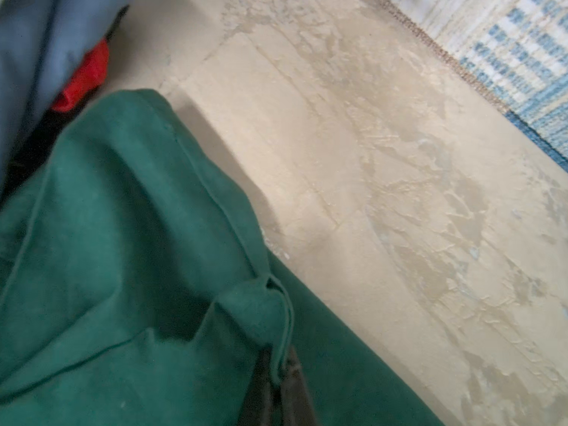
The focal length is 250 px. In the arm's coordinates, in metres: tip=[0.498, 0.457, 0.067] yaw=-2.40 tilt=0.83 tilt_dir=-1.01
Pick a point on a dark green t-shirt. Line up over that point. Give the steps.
Dark green t-shirt: pixel (113, 275)
Going straight down, the gripper lands at: (256, 356)
Error right in the picture: about -0.061 m
Error up in the picture: about 0.031 m
Picture right, in the arm's axes = (cos(yaw), sin(yaw)) = (cos(-2.40), sin(-2.40)) = (-0.737, -0.675)
Picture up, in the arm's axes = (-sin(yaw), cos(yaw)) = (0.675, -0.737)
Move = error right * picture right + error up * picture up = -0.061 * (-0.737, -0.675) + 0.031 * (0.675, -0.737) = (0.066, 0.018) m
Target = tip + move = (0.498, 0.457) + (0.066, 0.018) = (0.564, 0.475) m
Length of the move = sqrt(0.066^2 + 0.018^2) = 0.068 m
Lined up before the move (within 0.02 m)? 0.068 >= 0.02, so no
